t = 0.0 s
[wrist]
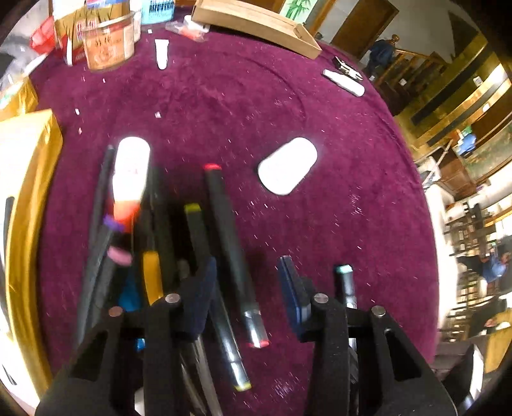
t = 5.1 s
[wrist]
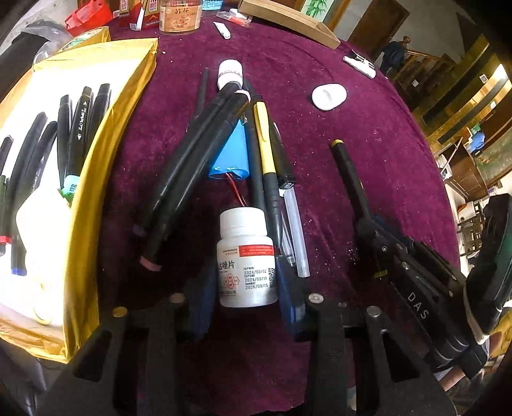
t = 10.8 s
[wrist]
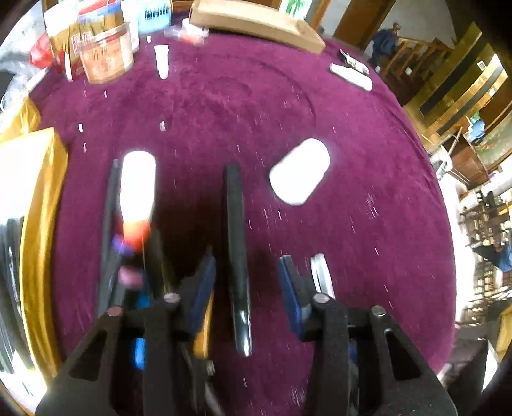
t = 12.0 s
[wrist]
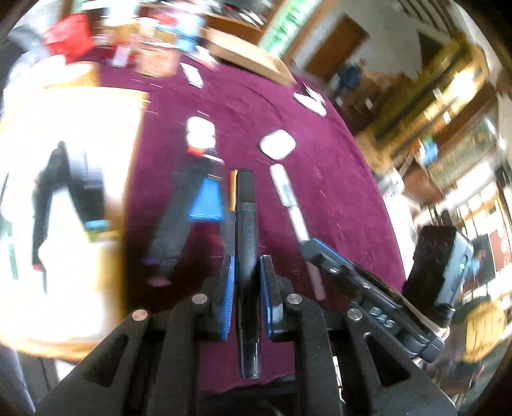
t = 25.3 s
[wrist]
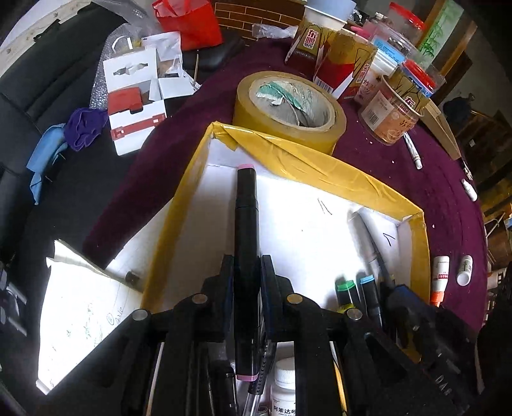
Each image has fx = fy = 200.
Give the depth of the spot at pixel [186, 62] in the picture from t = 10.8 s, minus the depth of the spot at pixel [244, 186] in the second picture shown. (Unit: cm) 7.4 centimetres
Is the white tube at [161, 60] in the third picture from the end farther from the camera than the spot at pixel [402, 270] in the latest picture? Yes
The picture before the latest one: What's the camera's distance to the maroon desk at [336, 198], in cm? 35.6 centimetres
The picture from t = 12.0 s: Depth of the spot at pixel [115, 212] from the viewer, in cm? 16.8 centimetres
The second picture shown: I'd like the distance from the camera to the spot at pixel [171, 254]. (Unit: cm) 12.1 centimetres
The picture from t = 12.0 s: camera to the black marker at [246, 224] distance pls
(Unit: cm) 12.9 centimetres
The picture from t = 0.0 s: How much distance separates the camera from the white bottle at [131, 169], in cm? 12.3 centimetres
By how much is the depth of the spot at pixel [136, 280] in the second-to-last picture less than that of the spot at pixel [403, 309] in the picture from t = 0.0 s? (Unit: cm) 2.4 centimetres
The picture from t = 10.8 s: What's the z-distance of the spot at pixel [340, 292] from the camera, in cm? 15.0 centimetres
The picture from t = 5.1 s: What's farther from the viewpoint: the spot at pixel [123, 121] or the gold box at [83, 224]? The spot at pixel [123, 121]
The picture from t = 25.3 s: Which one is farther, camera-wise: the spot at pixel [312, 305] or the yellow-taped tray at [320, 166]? The yellow-taped tray at [320, 166]
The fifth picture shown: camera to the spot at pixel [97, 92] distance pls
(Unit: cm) 53.0 centimetres
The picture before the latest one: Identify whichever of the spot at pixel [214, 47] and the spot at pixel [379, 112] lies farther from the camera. The spot at pixel [379, 112]
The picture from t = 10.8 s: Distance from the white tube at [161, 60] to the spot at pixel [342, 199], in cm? 30.3 centimetres
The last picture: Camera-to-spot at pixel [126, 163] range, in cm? 48.1 centimetres
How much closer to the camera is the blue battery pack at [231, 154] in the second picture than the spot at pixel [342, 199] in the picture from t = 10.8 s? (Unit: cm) 4.5 centimetres
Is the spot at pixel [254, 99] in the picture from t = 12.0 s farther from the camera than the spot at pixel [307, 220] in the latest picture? Yes
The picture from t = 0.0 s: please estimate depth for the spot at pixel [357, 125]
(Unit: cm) 28.3 centimetres
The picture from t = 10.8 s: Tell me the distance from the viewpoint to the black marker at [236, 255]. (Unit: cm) 12.4 centimetres
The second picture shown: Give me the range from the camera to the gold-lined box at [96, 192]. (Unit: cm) 9.6 centimetres
